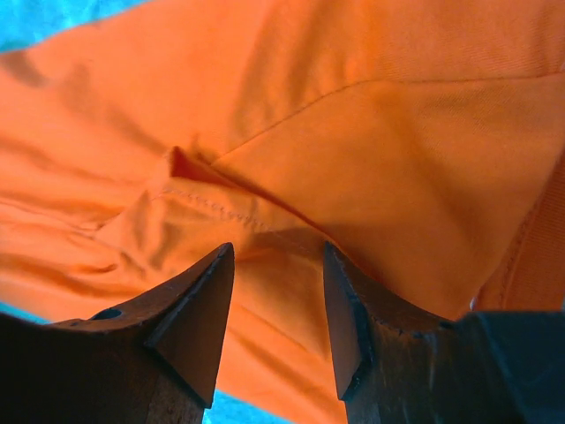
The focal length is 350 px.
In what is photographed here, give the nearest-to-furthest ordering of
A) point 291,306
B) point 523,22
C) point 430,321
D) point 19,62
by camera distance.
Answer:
1. point 430,321
2. point 523,22
3. point 291,306
4. point 19,62

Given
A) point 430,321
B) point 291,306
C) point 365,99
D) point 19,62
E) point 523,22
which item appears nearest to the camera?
point 430,321

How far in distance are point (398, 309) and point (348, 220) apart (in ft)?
0.211

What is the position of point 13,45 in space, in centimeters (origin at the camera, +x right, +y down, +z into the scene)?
(-15.5, -9.2, 19.2)

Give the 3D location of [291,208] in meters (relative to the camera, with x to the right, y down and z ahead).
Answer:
(0.001, -0.001, 0.149)

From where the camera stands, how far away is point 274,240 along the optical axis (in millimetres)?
154

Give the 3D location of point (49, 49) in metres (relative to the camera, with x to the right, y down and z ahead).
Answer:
(-0.128, -0.085, 0.183)

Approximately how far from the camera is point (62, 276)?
0.244 m

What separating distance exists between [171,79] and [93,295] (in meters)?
0.157

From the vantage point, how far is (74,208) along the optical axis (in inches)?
8.40

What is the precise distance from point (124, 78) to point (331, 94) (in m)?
0.108

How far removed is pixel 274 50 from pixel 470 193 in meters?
0.088

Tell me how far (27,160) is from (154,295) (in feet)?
0.604

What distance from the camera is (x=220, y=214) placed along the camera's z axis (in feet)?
0.512

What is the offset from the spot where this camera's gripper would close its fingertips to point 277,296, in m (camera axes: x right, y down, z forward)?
(0.000, 0.021, 0.008)

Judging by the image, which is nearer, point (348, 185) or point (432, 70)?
point (432, 70)

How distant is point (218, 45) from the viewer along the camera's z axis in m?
0.141

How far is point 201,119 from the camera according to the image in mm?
157

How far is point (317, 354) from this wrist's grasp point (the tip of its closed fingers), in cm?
5.1

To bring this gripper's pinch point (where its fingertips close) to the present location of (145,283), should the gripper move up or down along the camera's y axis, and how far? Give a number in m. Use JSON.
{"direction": "down", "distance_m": 0.025}

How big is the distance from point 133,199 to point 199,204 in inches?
2.24

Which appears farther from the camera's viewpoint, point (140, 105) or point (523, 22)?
point (140, 105)

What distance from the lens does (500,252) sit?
129 mm

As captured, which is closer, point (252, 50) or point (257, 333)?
point (252, 50)

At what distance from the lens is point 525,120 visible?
0.106 metres

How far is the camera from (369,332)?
67 millimetres

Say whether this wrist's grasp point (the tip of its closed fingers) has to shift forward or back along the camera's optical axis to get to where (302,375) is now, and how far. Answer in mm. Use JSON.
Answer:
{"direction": "forward", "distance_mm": 24}
